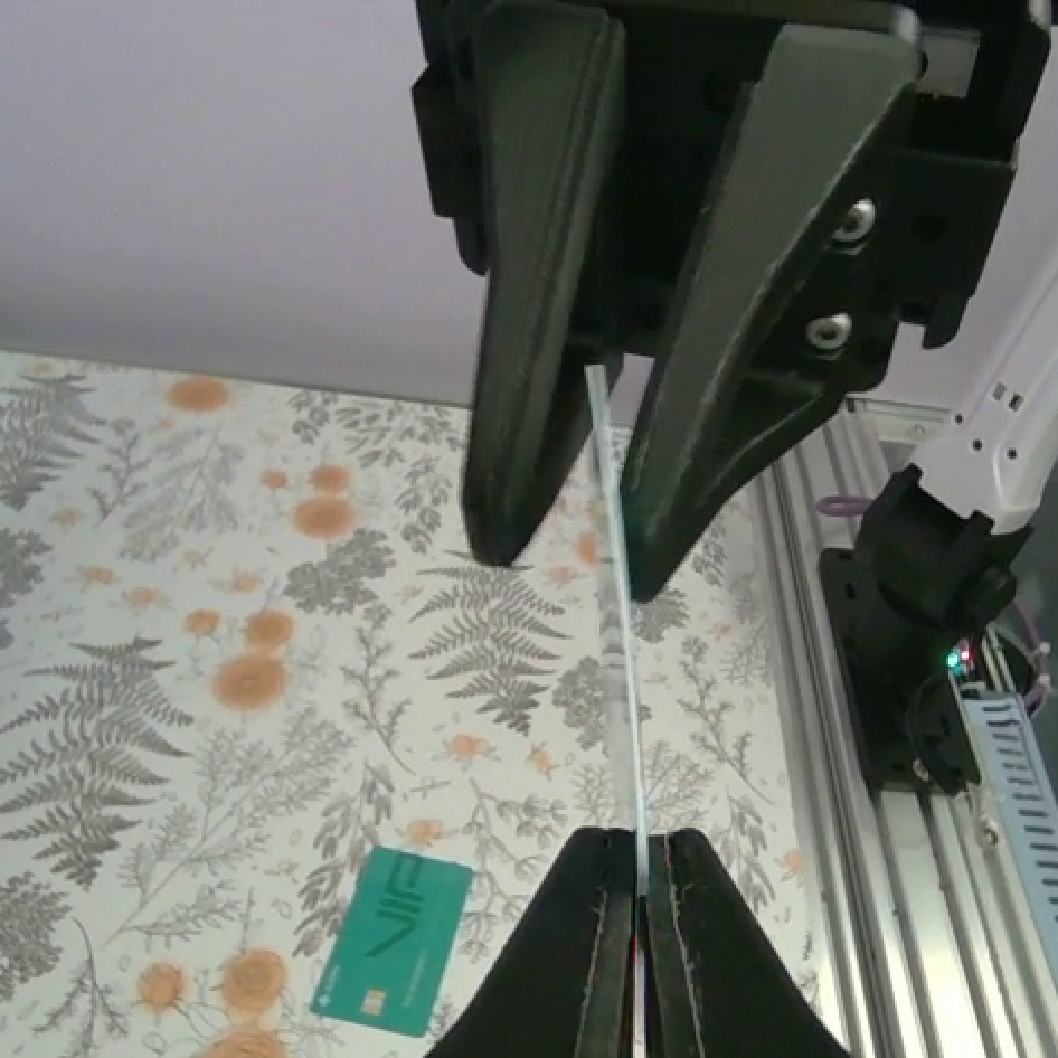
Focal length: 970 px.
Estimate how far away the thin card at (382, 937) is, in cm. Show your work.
True size: about 5.3 cm
Opposite edges: (343, 925), (448, 958)
Apparent size = sqrt((448 - 343)^2 + (958 - 925)^2) = 110 px
Depth = focal length * true size / apparent size = 970 * 5.3 / 110 = 46.7 cm
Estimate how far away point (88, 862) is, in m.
0.465
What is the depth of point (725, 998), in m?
0.060
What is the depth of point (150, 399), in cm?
73.1
